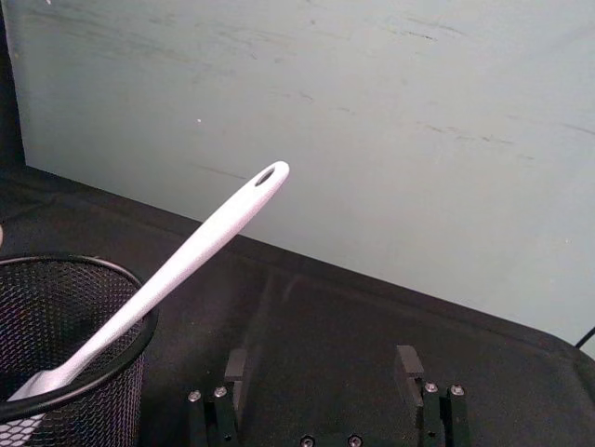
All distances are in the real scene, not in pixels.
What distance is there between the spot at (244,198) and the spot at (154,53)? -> around 65.9 cm
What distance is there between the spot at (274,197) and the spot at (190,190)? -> around 18.8 cm
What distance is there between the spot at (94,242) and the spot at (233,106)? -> around 42.0 cm
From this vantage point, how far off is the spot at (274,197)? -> around 74.9 cm
